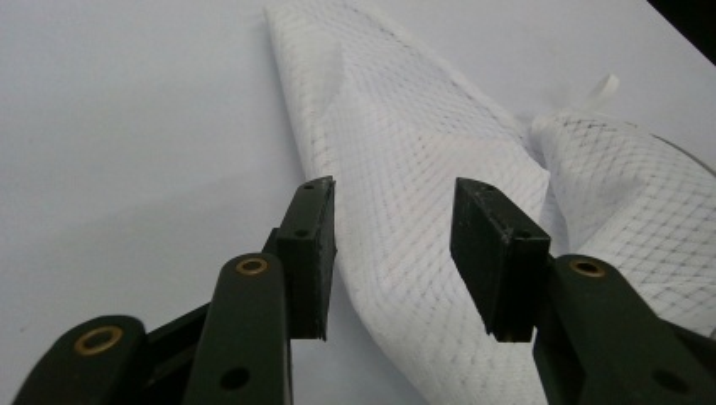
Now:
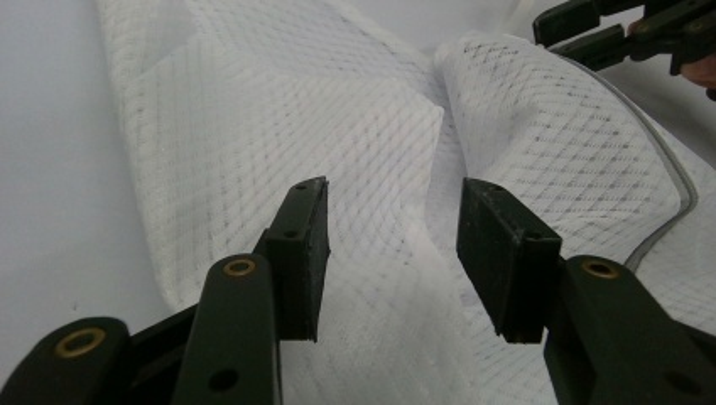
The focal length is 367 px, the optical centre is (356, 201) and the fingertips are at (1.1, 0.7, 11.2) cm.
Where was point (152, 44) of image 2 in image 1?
[326, 92]
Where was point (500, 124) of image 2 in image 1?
[605, 191]
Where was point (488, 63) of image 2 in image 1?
[589, 136]
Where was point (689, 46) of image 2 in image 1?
out of view
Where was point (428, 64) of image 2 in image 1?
[524, 131]
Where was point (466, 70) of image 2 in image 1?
[568, 140]
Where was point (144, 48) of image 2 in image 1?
[322, 94]
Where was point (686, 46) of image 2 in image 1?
out of view
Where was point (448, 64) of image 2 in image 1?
[547, 134]
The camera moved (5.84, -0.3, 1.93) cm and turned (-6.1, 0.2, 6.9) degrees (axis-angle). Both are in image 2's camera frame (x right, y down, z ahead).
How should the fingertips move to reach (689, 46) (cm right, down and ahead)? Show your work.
Match in image 1: out of view, so can't triangulate
Depth ≈ 21.1 cm
Right of the camera ≈ 19.4 cm
Down from the camera ≈ -9.0 cm
Offset = (right, down, depth) - fingertips = (19.4, -9.0, 21.1) - (1.1, 0.7, 11.2) = (18.3, -9.7, 9.9) cm
Between the fingers? no
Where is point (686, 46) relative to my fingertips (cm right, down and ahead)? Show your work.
Match in image 1: out of view, so can't triangulate
Depth ≈ 21.3 cm
Right of the camera ≈ 19.3 cm
Down from the camera ≈ -9.1 cm
Offset = (right, down, depth) - fingertips = (19.3, -9.1, 21.3) - (1.1, 0.7, 11.2) = (18.2, -9.8, 10.1) cm
Between the fingers? no
